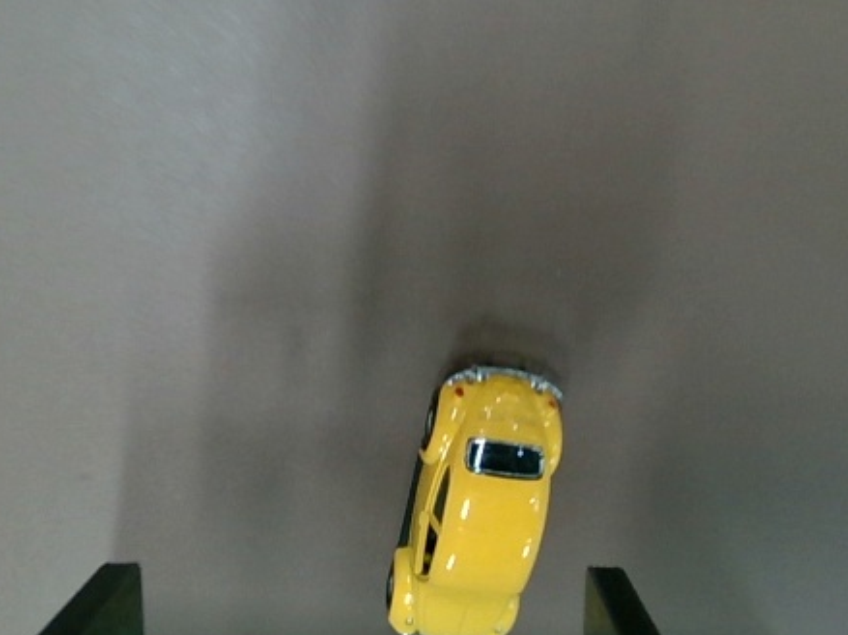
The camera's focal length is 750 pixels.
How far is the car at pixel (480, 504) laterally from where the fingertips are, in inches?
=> 1.2 in to the right
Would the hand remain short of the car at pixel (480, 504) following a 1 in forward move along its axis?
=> yes
